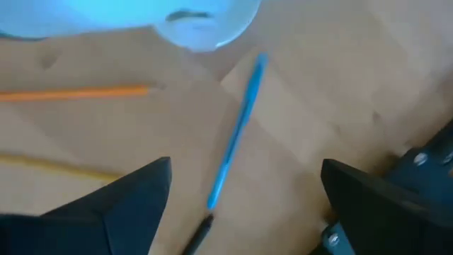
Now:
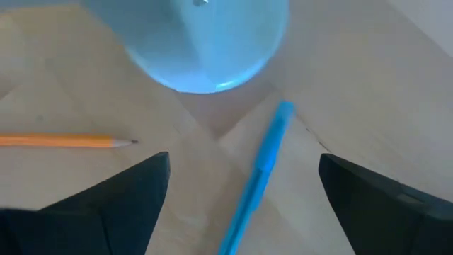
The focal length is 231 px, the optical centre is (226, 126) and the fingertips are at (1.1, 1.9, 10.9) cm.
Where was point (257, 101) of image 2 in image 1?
[243, 53]
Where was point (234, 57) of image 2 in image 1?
[228, 23]
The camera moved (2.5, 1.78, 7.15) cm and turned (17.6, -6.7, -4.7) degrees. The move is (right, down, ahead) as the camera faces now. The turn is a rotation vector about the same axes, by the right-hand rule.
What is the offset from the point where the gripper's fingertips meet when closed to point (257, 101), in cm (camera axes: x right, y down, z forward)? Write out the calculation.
Same point in image 1: (243, 53)
Lens distortion: small
Without the rotation = (243, 53) rotated by (-17.6, 6.7, 4.7) degrees = (272, 128)
Parallax in y = 128 - 101 = 27 px
Pixels from centre = 128 - 126 = 2 px
Depth = (focal length * move down - pixels from centre * move ahead) / parallax = (231 * 1.78 - 2 * 7.15) / 27 = (411.18 - 14.3) / 27 = 396.88 / 27 = 14.7 cm
Right of the camera = (x - centre x) * depth / focal length = (257 - 226) * 14.7 / 231 = 2.0 cm
Down from the camera = (y - centre y) * depth / focal length = (101 - 126) * 14.7 / 231 = -1.6 cm
Offset = (right, down, depth) - fingertips = (2.0, -1.6, 14.7) - (1.1, 1.9, 10.9) = (0.9, -3.5, 3.8) cm
Between the fingers? no
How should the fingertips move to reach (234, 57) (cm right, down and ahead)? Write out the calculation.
Same point in image 1: (228, 23)
Lens distortion: small
Without the rotation = (228, 23) rotated by (-17.6, 6.7, 4.7) degrees = (259, 101)
Parallax in y = 101 - 57 = 44 px
Pixels from centre = 101 - 126 = -25 px
Depth = (focal length * move down - pixels from centre * move ahead) / parallax = (231 * 1.78 - (-25) * 7.15) / 44 = (411.18 - (-178.75)) / 44 = 589.93 / 44 = 13.4 cm
Right of the camera = (x - centre x) * depth / focal length = (234 - 226) * 13.4 / 231 = 0.5 cm
Down from the camera = (y - centre y) * depth / focal length = (57 - 126) * 13.4 / 231 = -4.0 cm
Offset = (right, down, depth) - fingertips = (0.5, -4.0, 13.4) - (1.1, 1.9, 10.9) = (-0.6, -5.9, 2.5) cm
Between the fingers? no
